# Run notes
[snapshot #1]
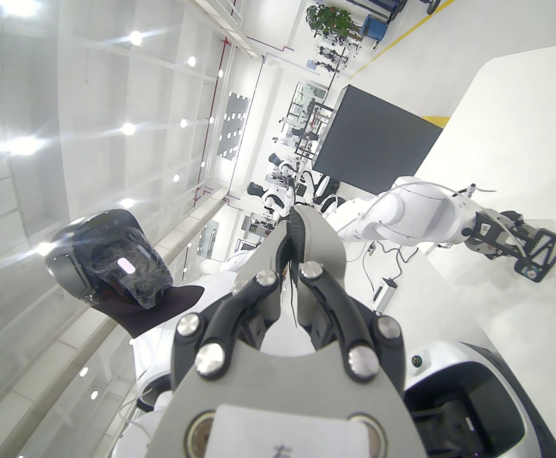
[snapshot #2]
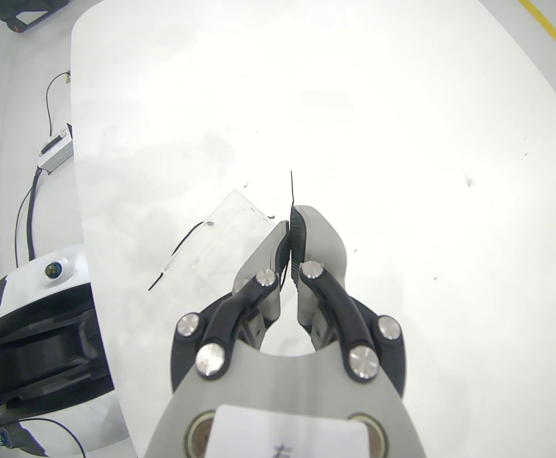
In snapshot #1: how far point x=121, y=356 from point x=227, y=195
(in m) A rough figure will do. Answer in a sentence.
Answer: As the crow flies, point x=121, y=356 to point x=227, y=195 is 5.2 m.
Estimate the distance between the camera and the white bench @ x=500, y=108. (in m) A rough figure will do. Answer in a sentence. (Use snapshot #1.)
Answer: The distance between the lens and the white bench @ x=500, y=108 is 0.5 m.
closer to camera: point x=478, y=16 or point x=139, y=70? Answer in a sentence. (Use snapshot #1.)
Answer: Checking point x=478, y=16 against point x=139, y=70, the one with less depth is point x=478, y=16.
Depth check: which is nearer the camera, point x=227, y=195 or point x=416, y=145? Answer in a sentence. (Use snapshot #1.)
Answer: Of point x=227, y=195 and point x=416, y=145, the shallower in depth is point x=416, y=145.
